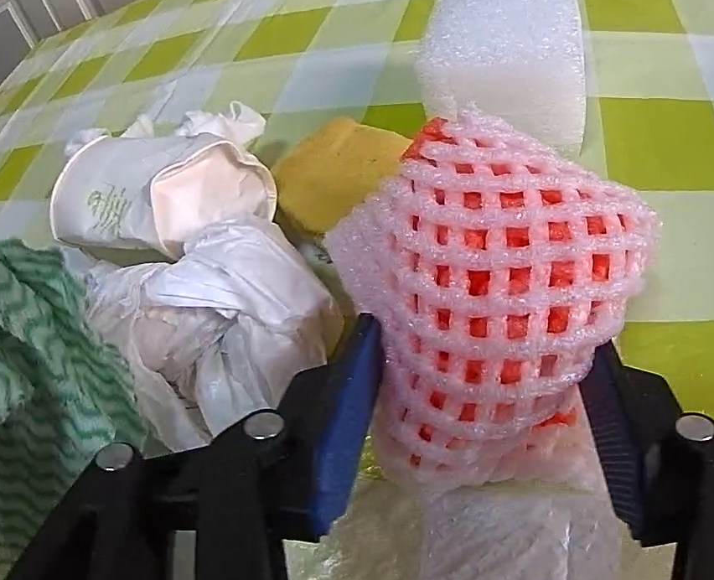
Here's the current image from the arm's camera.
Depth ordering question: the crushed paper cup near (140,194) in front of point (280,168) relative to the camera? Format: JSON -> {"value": true}
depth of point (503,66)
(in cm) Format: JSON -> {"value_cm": 16.3}
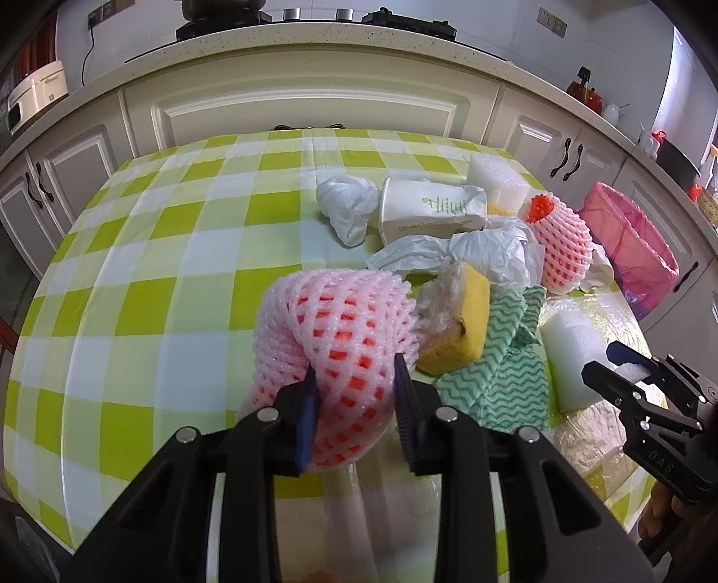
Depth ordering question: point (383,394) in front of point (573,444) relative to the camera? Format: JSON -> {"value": true}
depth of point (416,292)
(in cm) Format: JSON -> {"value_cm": 20.8}
